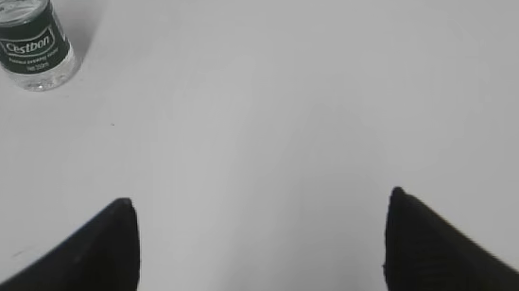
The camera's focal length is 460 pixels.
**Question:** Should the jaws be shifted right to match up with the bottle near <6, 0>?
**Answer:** No.

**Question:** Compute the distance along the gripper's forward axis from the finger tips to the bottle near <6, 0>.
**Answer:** 25.9 cm.

